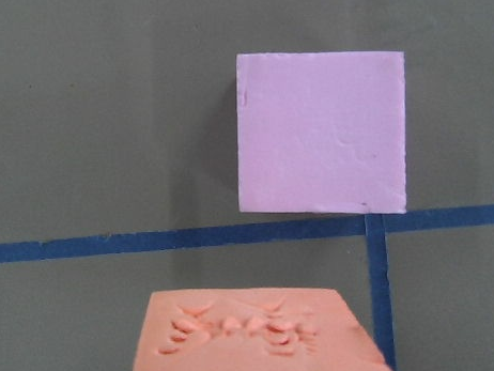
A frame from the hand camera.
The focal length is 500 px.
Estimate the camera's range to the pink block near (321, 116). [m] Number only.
0.183
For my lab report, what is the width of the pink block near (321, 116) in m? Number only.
0.061
